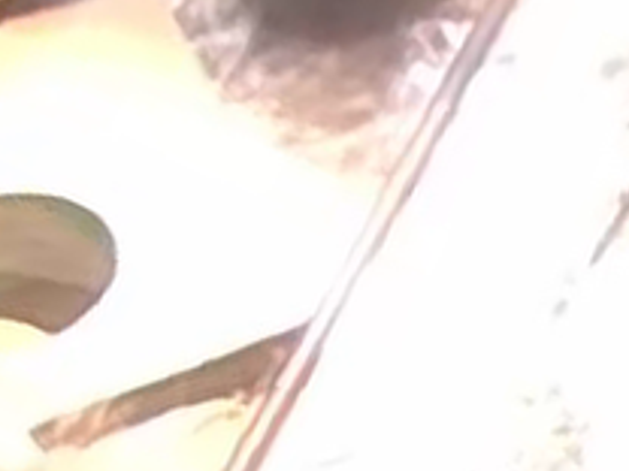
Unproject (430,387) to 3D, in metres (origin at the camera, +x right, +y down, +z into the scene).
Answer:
(0.037, 0.048, 0.682)

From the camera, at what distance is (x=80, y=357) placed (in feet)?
2.185

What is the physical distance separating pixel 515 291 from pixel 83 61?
0.209m

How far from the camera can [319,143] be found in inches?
30.90

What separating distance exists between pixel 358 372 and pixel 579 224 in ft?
0.333

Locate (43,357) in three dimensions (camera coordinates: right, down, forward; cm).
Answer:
(-8.3, 3.8, 67.1)

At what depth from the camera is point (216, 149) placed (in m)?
0.768

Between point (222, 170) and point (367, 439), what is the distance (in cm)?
13.1

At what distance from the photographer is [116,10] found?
86.6 centimetres

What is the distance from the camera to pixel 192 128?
2.570 ft

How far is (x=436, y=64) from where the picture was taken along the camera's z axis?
80.9 centimetres

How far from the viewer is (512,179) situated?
0.752 metres

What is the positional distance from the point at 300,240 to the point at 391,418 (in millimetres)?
81

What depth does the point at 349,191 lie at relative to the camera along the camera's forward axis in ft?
2.474

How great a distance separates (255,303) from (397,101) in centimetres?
13.2

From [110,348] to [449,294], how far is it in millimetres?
117

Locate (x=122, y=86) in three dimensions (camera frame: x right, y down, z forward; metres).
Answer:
(-0.072, -0.056, 0.804)

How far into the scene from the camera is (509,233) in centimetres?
73.2
